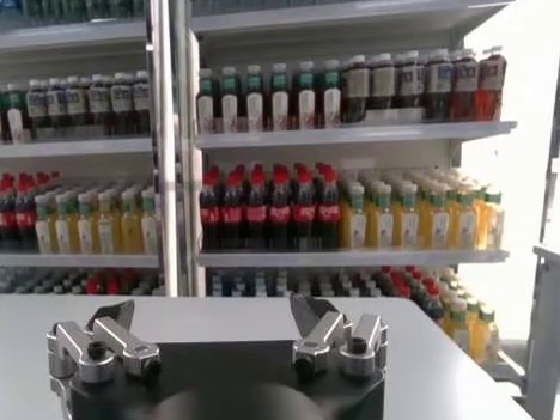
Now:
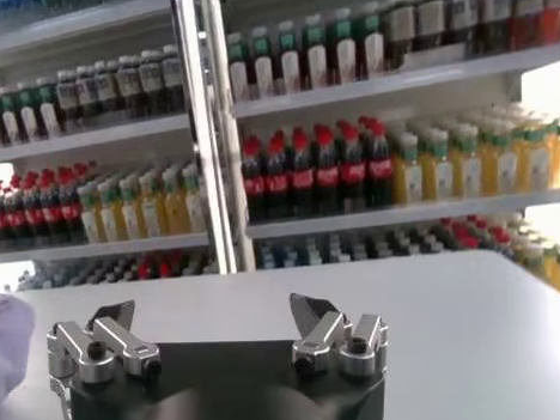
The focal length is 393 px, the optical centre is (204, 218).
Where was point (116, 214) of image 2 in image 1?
[71, 227]
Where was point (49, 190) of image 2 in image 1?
[6, 195]
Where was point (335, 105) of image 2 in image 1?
[293, 149]
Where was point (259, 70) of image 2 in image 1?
[225, 106]
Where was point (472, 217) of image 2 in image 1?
[409, 267]
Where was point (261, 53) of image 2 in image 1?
[229, 90]
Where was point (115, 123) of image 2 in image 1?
[81, 138]
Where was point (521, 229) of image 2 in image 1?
[451, 283]
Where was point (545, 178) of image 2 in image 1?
[472, 239]
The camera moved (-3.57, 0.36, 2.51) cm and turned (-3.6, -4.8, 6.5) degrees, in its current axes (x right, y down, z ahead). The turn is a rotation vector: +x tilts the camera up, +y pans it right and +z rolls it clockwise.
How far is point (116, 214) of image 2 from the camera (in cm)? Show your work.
Same point in image 1: (71, 227)
Lens distortion: small
Corrected for the turn = (71, 227) rotated by (3.6, 4.8, -6.5) degrees = (107, 215)
Parallax in x = 107 − 116 = -9 px, too small to triangulate
Depth by eye ≈ 125.3 cm
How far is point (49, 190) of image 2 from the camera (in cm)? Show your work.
Same point in image 1: (6, 195)
Lens distortion: small
Corrected for the turn = (6, 195) rotated by (3.6, 4.8, -6.5) degrees = (42, 192)
Parallax in x = 42 − 49 = -7 px, too small to triangulate
Depth by eye ≈ 128.7 cm
